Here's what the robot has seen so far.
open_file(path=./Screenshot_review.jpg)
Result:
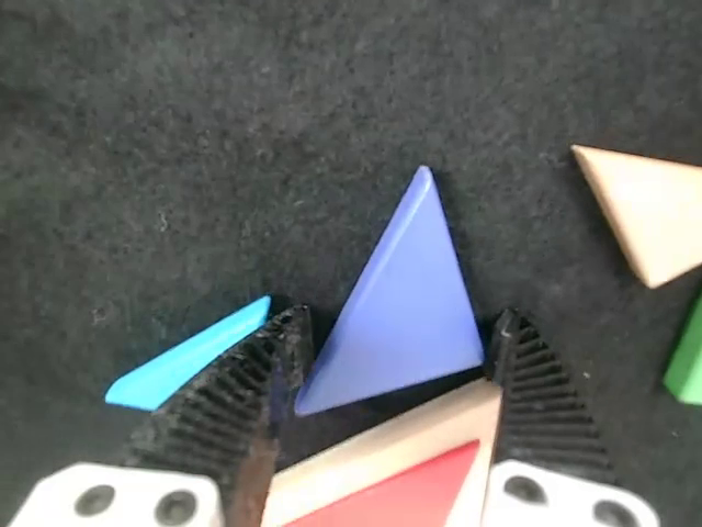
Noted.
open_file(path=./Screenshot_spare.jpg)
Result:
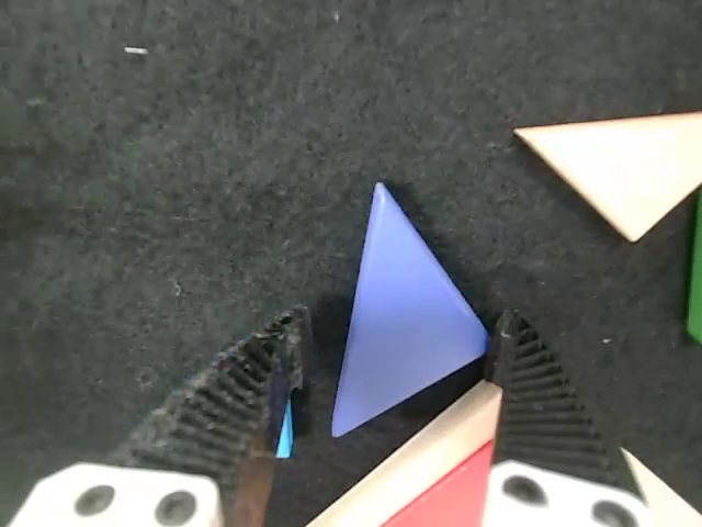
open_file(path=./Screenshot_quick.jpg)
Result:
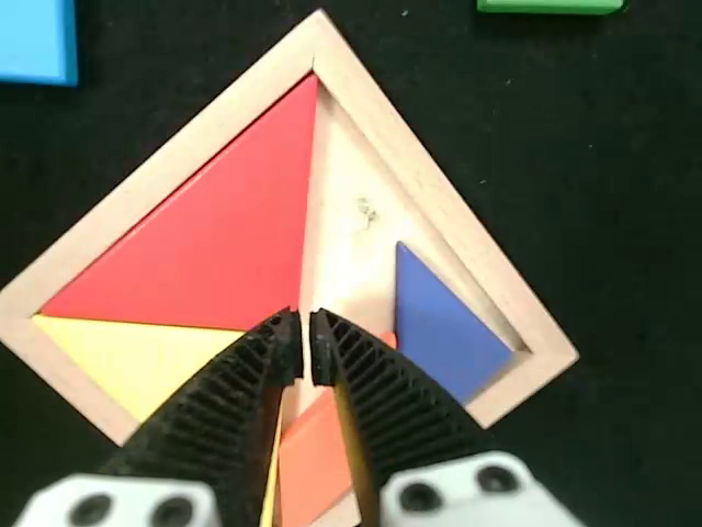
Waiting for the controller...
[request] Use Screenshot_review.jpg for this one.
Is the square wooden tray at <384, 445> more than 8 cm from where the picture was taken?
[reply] yes
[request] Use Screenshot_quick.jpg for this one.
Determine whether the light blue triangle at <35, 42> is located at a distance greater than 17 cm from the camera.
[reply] no
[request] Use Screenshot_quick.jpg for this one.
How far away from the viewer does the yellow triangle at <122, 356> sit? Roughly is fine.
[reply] It's about 14 cm away.
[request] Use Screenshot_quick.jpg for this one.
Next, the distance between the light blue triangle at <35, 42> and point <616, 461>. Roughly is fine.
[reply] Somewhere around 21 cm.
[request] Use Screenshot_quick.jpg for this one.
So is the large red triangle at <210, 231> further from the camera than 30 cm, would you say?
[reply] no
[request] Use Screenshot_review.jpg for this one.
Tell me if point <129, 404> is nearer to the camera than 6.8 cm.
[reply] no
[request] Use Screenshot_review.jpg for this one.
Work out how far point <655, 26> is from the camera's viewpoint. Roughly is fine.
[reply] Roughly 10 cm from the viewpoint.
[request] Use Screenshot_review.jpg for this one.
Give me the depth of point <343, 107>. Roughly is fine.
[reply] It's roughly 10 cm from the lens.
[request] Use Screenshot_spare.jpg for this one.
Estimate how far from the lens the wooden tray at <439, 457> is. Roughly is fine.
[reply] About 14 cm from the camera.
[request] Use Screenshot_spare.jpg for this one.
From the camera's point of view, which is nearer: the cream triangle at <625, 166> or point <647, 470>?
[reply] The cream triangle at <625, 166> is nearer.
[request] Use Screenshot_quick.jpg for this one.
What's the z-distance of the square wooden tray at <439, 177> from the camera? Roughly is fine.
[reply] Somewhere near 14 cm.
